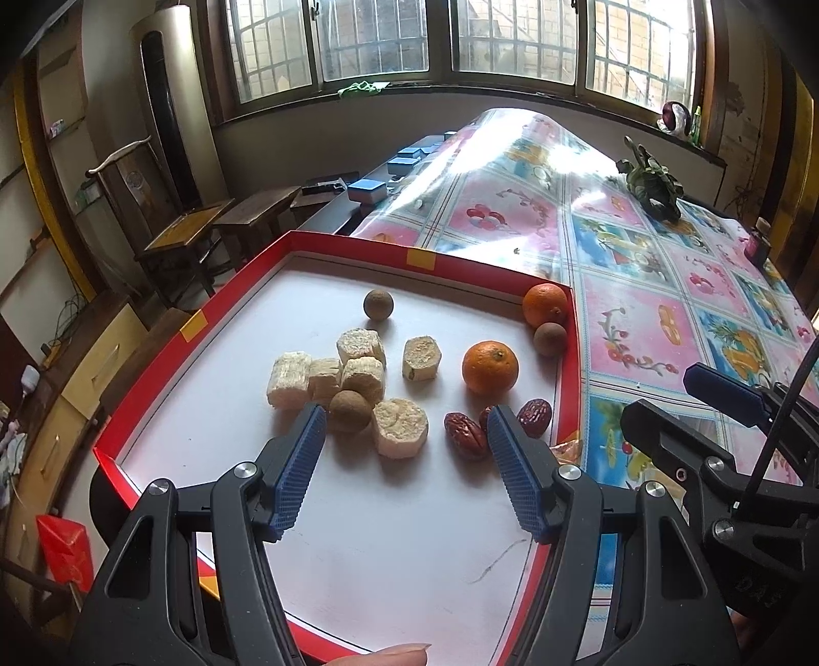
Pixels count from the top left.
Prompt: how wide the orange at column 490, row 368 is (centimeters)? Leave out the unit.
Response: 3.3

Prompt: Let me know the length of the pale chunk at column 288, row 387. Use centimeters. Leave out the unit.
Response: 3.2

